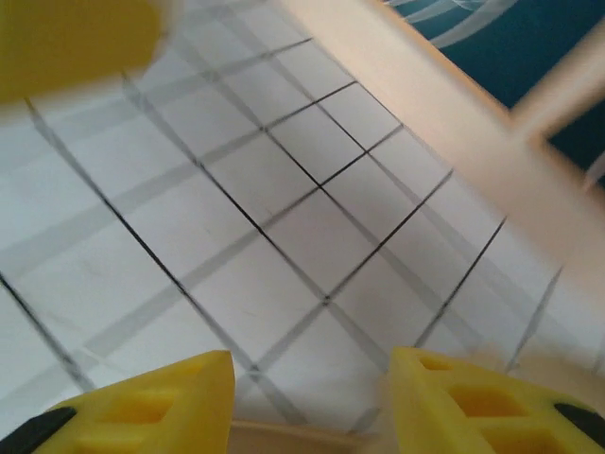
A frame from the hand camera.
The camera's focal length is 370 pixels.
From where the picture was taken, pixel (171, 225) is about 14.1 inches away.
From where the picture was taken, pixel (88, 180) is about 13.8 inches away.
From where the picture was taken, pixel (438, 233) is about 18.8 inches away.
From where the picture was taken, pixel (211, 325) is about 12.9 inches away.
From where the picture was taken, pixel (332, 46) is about 22.3 inches away.
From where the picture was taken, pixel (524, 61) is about 16.3 inches away.
